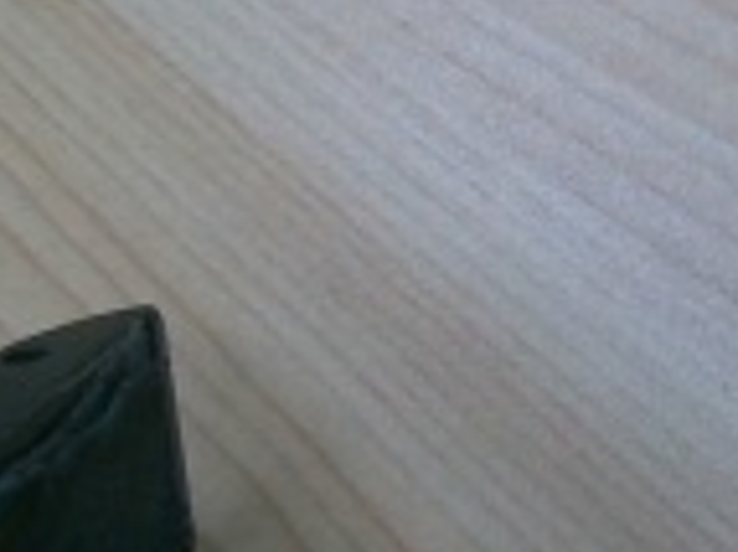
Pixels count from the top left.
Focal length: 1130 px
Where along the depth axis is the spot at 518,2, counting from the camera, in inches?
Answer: 4.8 inches from the camera.
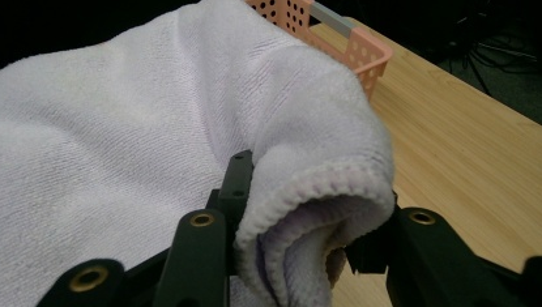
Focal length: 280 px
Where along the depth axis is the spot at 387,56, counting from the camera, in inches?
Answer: 10.8 inches from the camera.
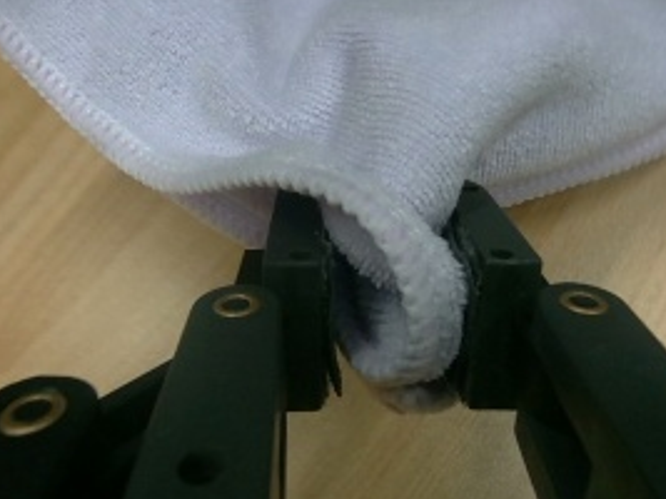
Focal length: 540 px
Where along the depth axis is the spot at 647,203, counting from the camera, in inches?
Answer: 5.8 inches from the camera.
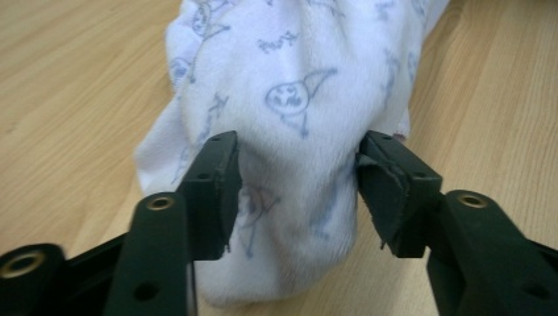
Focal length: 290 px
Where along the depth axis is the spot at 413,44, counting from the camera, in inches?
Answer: 5.4 inches from the camera.
